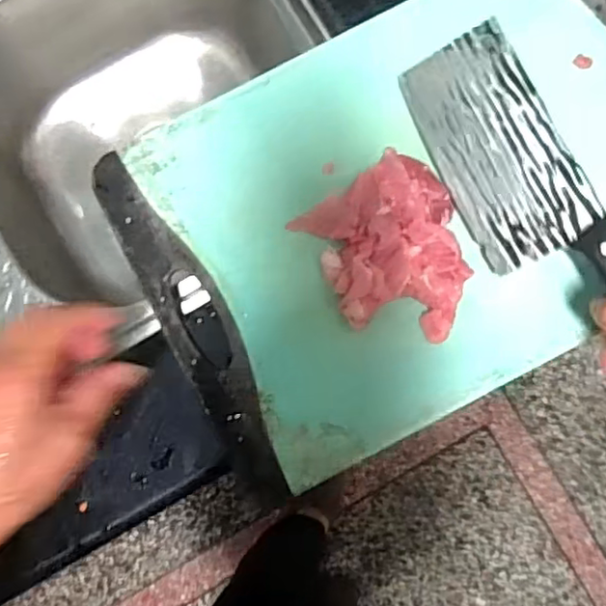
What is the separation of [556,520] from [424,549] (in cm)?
25.9

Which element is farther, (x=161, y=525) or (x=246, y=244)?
(x=161, y=525)

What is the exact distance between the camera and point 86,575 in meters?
1.20

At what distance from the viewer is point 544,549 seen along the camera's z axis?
1211mm

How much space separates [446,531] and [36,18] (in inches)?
42.61

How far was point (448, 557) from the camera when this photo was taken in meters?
1.21

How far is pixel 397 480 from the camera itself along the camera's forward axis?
1.24m

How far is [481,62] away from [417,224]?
12.9 centimetres

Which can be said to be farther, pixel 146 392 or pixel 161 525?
pixel 161 525

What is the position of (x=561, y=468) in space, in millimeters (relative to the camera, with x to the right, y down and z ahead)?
(499, 321, 1233)

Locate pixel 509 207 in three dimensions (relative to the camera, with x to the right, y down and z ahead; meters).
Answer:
(0.150, -0.069, 0.463)

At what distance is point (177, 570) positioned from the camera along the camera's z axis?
1195 mm

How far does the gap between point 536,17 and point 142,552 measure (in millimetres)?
1108

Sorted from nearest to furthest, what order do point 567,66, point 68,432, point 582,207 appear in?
1. point 68,432
2. point 582,207
3. point 567,66

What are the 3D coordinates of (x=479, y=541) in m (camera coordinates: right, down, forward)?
(0.338, 0.458, 1.215)

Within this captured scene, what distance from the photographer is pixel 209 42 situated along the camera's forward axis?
693 mm

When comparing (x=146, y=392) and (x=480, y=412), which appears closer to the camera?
(x=146, y=392)

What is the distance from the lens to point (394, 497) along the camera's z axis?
1.24 metres

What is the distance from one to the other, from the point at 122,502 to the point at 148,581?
32.81 inches

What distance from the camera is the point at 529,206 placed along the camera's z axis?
1.501 feet

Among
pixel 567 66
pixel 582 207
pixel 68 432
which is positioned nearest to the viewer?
pixel 68 432

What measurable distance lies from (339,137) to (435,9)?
0.13 m

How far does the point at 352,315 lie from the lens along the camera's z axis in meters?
0.47
